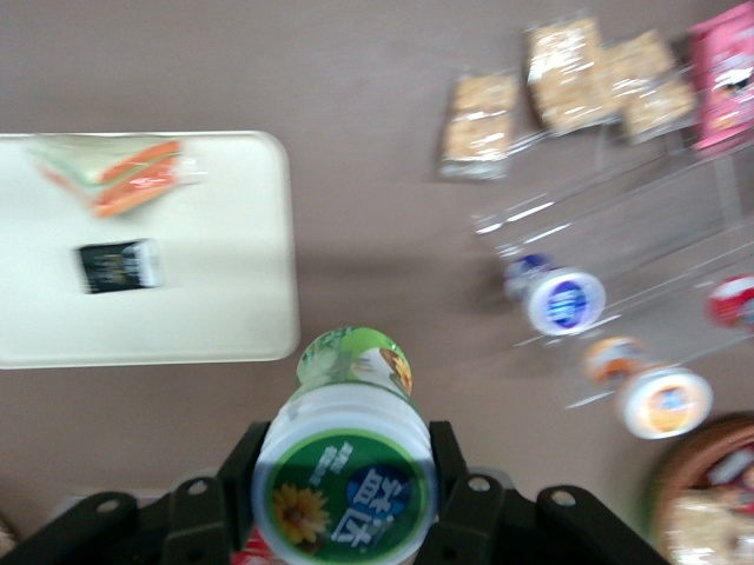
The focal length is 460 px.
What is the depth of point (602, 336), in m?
0.570
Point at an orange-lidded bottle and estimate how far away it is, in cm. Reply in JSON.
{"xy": [666, 403], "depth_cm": 33.8}
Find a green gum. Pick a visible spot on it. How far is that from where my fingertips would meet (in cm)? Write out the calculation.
Where the fingertips would meet: at (353, 439), depth: about 15.5 cm
Green gum: at (345, 465), depth: about 12.6 cm
Forward = object depth - fingertip depth = 12.6 - 15.5 = -2.9 cm
Right of the fingertips: about 0.0 cm
Down from the fingertips: about -0.2 cm
Distance = sqrt(forward^2 + right^2 + down^2) = sqrt((-2.9)^2 + 0.0^2 + (-0.2)^2) = 2.9 cm
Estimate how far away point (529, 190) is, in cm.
51.8
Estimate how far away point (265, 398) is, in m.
0.572
